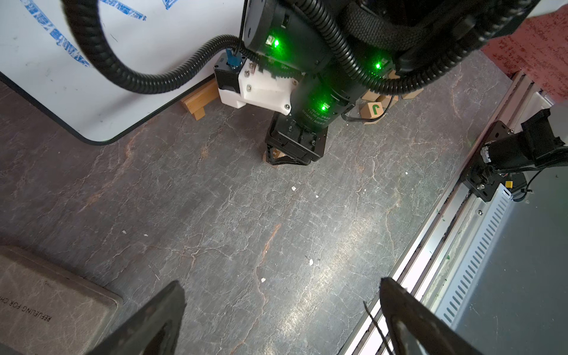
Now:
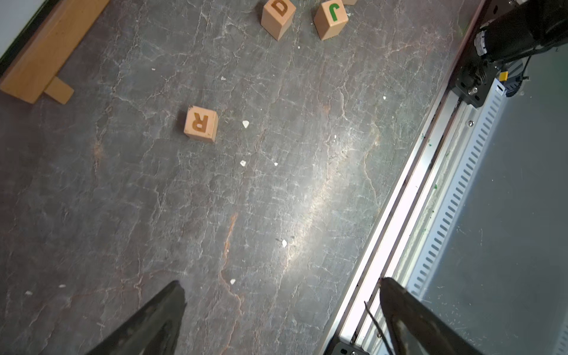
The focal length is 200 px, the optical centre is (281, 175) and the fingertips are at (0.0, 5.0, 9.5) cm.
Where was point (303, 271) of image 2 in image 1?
[322, 294]
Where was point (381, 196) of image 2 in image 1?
[398, 250]
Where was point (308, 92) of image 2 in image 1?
[349, 154]
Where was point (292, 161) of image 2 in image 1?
[329, 198]
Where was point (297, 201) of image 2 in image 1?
[327, 230]
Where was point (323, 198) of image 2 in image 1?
[349, 235]
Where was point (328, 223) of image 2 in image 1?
[350, 258]
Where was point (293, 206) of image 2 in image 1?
[323, 233]
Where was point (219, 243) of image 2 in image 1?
[262, 243]
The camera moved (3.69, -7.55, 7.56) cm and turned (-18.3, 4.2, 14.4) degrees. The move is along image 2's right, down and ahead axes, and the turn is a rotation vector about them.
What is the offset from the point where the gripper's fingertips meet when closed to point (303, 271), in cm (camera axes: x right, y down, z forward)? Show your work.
Match in image 1: (322, 294)
Lens distortion: small
Without the rotation = (322, 294) rotated by (18.3, -4.2, -14.4) degrees = (320, 209)
Parallax in y = 209 - 271 = -62 px
Pixels from centre = 209 - 175 = 34 px
Depth = (focal length * move down - pixels from centre * move ahead) / parallax = (200 * (-7.55) - 34 * 7.56) / (-62) = (-1510 - 257.04) / (-62) = -1767.04 / (-62) = 28.5 cm
Right of the camera: about 3.0 cm
Down from the camera: about 12.8 cm
From the fingertips = (right, down, depth) - fingertips = (3.0, 12.8, 28.5) - (0.0, 5.0, 9.5) = (3.0, 7.8, 19.0) cm
If I closed now, would that point be between the fingertips? no
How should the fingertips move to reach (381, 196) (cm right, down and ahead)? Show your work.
Match in image 1: (398, 250)
Lens distortion: small, but non-square pixels can throw off triangulation
Estimated depth: about 30.7 cm
Right of the camera: about 15.4 cm
Down from the camera: about 3.0 cm
From the fingertips = (right, down, depth) - fingertips = (15.4, 3.0, 30.7) - (0.0, 5.0, 9.5) = (15.4, -2.0, 21.2) cm
If I closed now, would that point be between the fingertips? no
